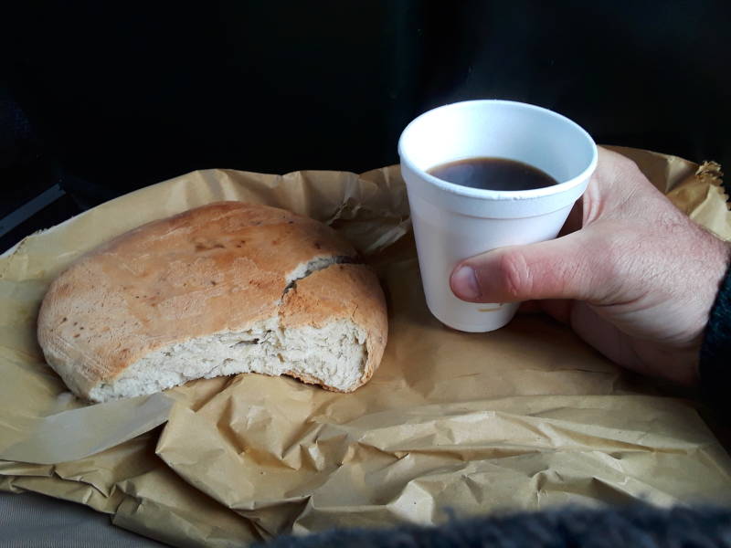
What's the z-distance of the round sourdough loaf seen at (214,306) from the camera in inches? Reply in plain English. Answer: The camera is 14.0 inches from the round sourdough loaf seen at (214,306).
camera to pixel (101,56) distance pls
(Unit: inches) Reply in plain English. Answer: Maybe 17.6 inches.
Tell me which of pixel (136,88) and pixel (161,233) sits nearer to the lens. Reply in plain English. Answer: pixel (161,233)
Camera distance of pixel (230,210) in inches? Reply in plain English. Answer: Pixel (230,210) sits about 15.8 inches away.
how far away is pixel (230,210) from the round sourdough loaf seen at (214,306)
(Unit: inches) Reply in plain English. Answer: About 2.5 inches apart.
